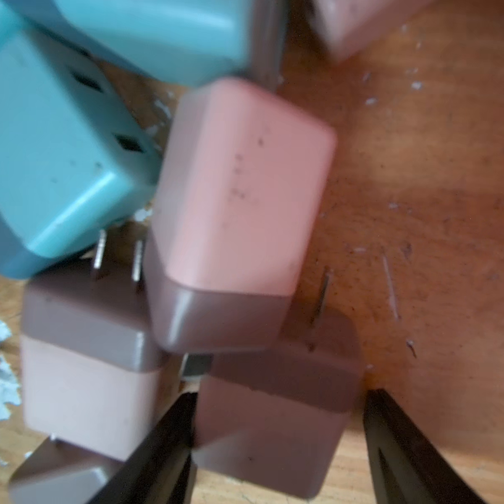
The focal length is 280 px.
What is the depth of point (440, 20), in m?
0.075
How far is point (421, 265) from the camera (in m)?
0.089
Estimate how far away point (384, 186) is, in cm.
8.5
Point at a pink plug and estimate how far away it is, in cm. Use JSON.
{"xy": [272, 419], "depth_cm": 7.4}
